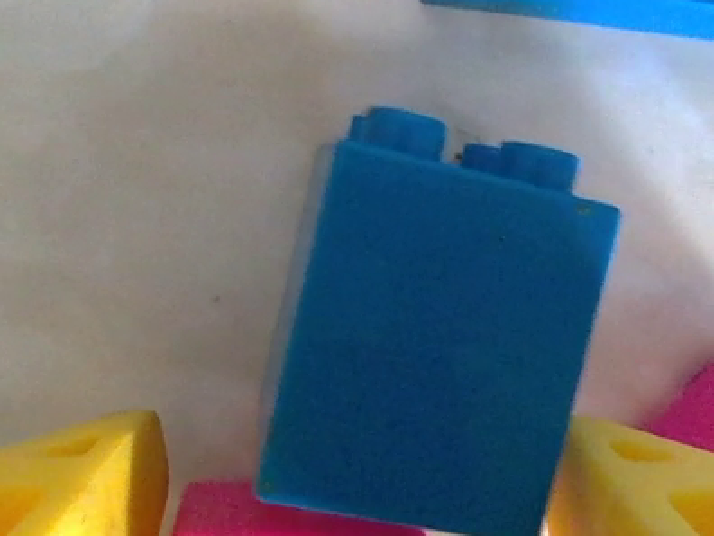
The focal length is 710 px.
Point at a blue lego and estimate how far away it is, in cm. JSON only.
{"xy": [442, 295], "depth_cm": 7.4}
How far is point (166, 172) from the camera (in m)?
0.101
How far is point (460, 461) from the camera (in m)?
0.075
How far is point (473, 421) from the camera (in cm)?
7.5
